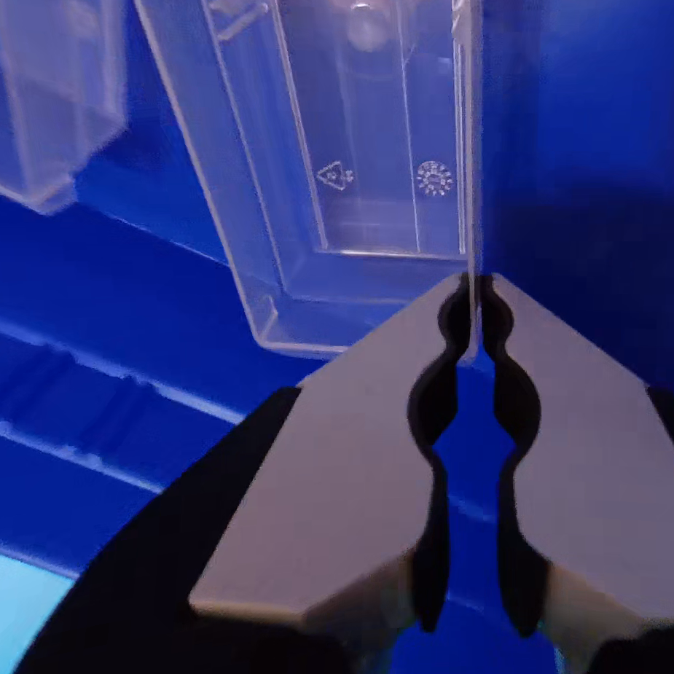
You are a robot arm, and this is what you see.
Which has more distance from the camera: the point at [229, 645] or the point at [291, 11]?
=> the point at [291, 11]
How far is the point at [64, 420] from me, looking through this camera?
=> 17.6 centimetres
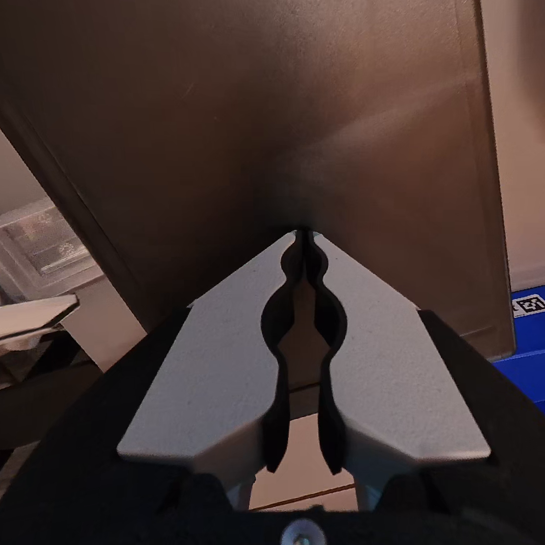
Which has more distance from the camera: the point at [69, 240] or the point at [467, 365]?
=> the point at [69, 240]
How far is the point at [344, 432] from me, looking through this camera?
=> 6.9 centimetres
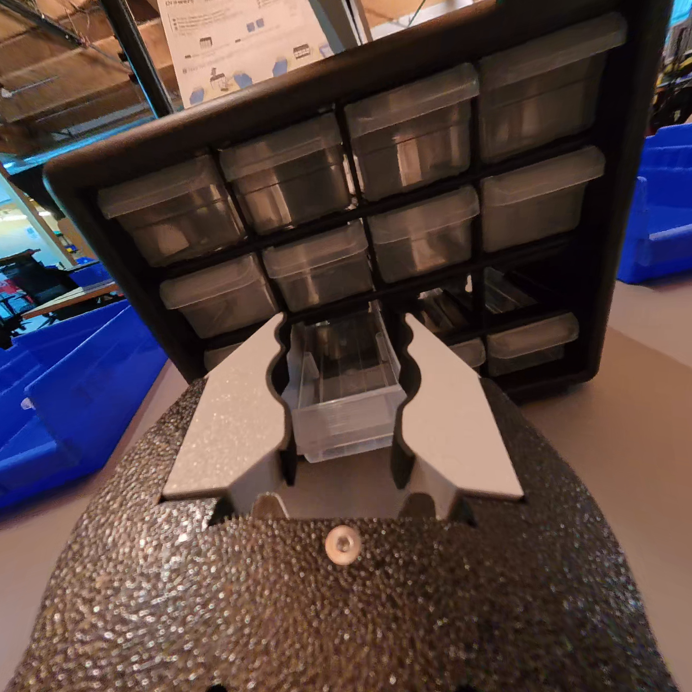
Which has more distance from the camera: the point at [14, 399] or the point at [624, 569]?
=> the point at [14, 399]
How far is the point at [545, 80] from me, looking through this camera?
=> 12.6 centimetres
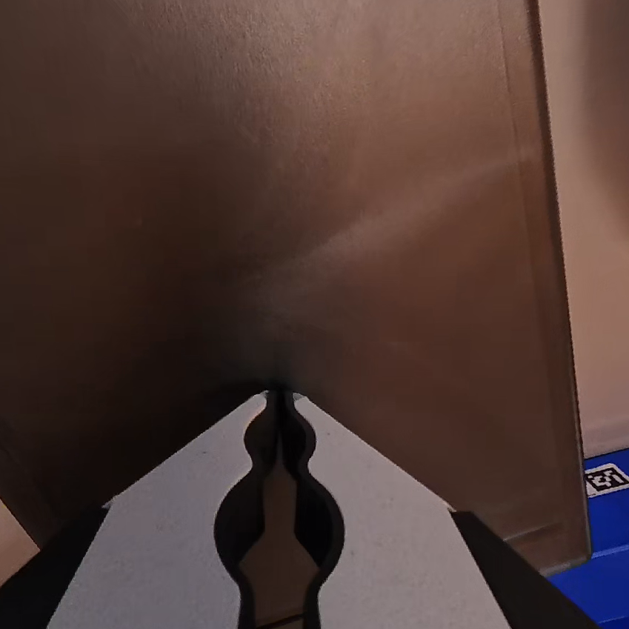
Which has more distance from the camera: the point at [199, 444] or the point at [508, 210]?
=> the point at [508, 210]
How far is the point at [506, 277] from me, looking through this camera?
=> 15.2 centimetres
